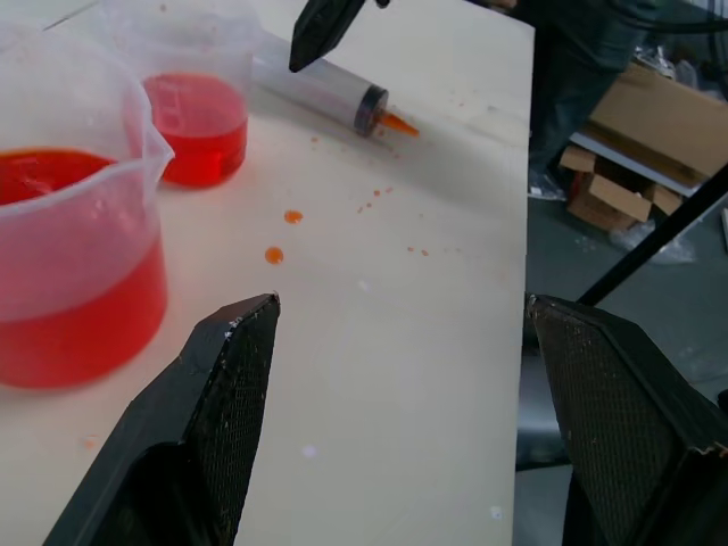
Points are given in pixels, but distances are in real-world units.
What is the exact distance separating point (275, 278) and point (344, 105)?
0.158 meters

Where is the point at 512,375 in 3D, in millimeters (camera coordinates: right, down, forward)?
(82, 56, 244)

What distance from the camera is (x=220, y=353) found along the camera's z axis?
69mm

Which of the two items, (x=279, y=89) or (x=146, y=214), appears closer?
(x=146, y=214)

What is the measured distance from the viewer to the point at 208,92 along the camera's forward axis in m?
0.240

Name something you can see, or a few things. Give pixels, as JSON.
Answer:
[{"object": "beaker", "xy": [67, 250]}]

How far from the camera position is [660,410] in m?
0.061

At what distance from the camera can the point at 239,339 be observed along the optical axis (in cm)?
7.5

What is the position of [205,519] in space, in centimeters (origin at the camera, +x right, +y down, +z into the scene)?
(-2.2, 3.5, 6.3)

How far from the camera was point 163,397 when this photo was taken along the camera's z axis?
0.063m

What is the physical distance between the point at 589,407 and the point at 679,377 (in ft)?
0.053

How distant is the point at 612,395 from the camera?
71 mm

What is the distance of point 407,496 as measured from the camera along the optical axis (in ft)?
0.636

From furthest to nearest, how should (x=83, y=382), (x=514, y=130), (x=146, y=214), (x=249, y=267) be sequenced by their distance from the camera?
(x=514, y=130) → (x=249, y=267) → (x=83, y=382) → (x=146, y=214)

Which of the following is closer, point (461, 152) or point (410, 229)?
point (410, 229)

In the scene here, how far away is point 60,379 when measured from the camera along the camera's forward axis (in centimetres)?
17.9

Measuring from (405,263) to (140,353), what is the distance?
0.153 meters

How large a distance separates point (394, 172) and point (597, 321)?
267 mm
